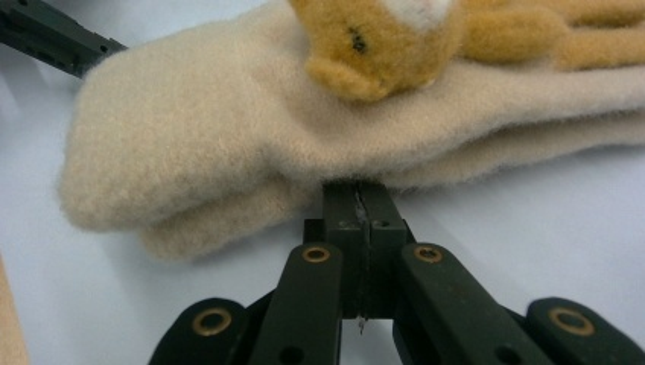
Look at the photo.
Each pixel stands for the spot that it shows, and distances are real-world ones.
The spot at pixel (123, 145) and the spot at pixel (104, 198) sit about 2.1 centimeters from each other.
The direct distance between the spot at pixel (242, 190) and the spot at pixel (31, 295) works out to 8.7 centimeters.
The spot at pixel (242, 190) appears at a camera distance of 9.2 centimeters.
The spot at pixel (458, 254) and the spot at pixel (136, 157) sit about 10.3 centimeters from each other.
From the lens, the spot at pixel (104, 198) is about 7.9 centimeters away.
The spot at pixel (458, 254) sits 10.8 centimeters from the camera.
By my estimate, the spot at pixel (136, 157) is 9.2 centimeters from the camera.
